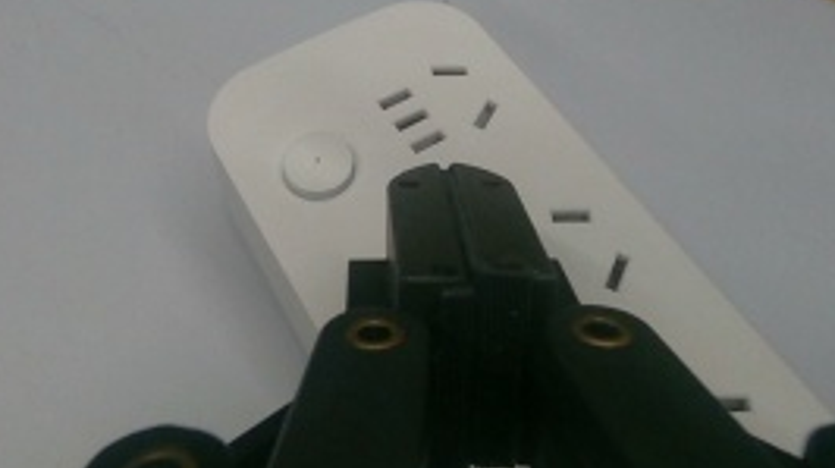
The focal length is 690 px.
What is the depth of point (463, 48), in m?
0.153
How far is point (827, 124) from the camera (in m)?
0.184
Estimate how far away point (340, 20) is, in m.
0.200
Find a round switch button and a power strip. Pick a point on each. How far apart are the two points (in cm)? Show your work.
Round switch button: pixel (318, 158), depth ~ 13.6 cm
Power strip: pixel (400, 92), depth ~ 14.6 cm
Difference across the image ~ 2.2 cm
Depth difference = 14.6 - 13.6 = 1.0 cm
Total distance = sqrt(difference across the image**2 + depth difference**2) = sqrt(2.2**2 + 1.0**2) = 2.4 cm
